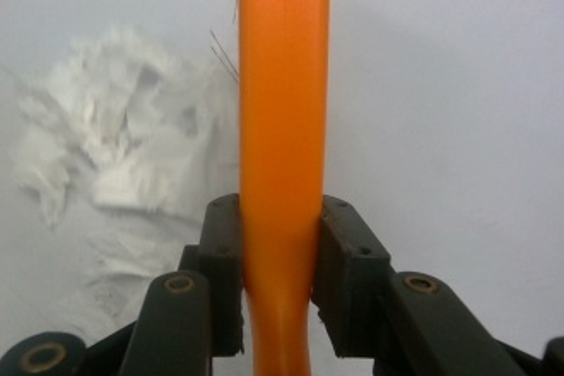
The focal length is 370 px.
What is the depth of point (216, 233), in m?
0.09
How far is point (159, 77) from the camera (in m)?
0.22
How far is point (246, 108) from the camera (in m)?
0.09
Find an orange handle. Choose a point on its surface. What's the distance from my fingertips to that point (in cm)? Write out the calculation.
Where the fingertips would meet: at (273, 226), depth ≈ 11.2 cm
Orange handle: at (282, 24), depth ≈ 8.4 cm
Ahead = object depth - fingertip depth = 8.4 - 11.2 = -2.8 cm
Right of the fingertips ≈ 0.0 cm
Down from the fingertips ≈ -4.7 cm
Straight-line distance = √(ahead² + right² + down²) = √((-2.8)² + 0.0² + (-4.7)²) = 5.5 cm
